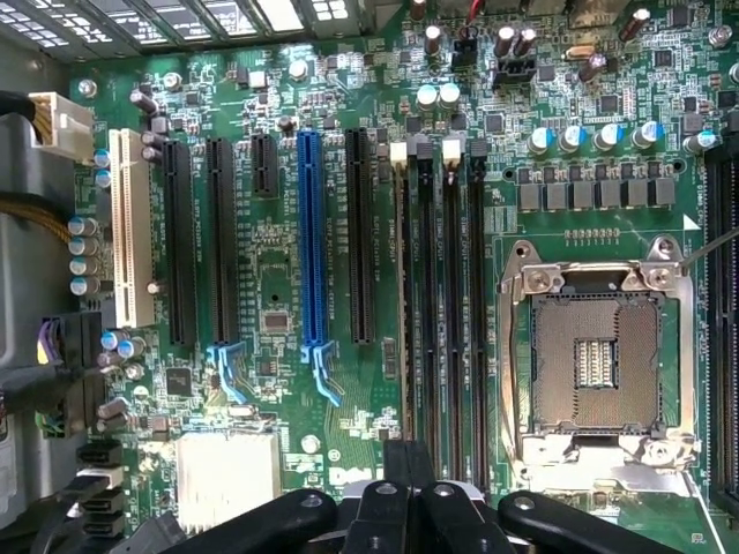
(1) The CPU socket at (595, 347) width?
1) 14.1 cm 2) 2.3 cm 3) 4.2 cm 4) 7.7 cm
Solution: 4
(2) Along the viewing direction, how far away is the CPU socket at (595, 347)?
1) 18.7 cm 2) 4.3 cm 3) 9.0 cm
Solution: 1
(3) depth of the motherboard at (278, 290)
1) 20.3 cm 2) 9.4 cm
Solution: 1
